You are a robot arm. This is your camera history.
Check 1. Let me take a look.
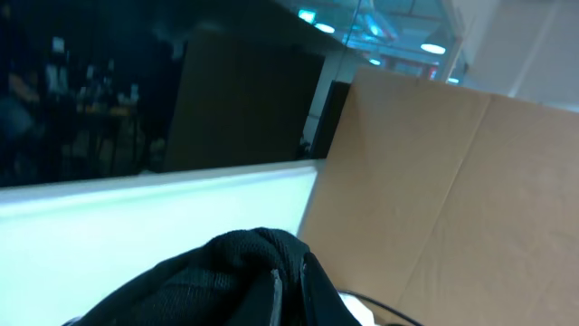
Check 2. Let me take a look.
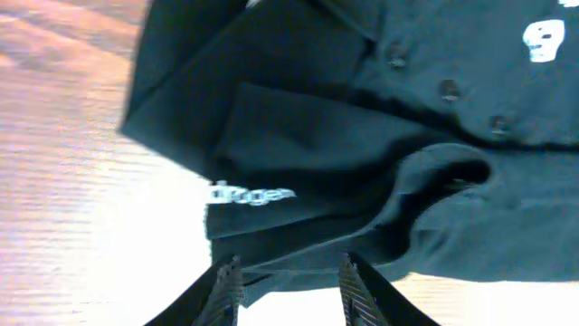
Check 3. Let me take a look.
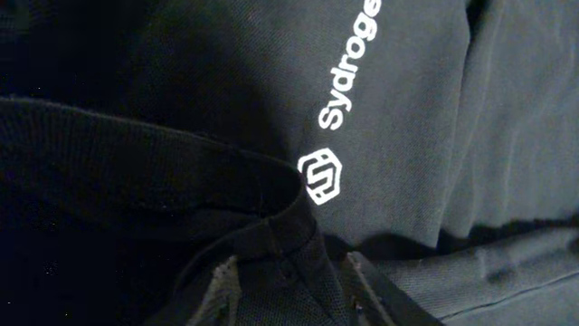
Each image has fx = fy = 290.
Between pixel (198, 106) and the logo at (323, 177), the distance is 5.6 cm.
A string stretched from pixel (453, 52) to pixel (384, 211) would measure 8.4 cm.
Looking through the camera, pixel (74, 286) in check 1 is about 52.4 cm away.
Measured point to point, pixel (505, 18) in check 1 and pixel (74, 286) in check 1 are 407.4 cm apart.
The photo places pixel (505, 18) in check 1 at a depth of 307.3 cm.
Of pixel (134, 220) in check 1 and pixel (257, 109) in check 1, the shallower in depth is pixel (134, 220) in check 1.
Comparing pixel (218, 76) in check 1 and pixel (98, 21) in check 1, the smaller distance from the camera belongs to pixel (98, 21) in check 1.
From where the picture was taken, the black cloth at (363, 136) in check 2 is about 13.7 cm away.
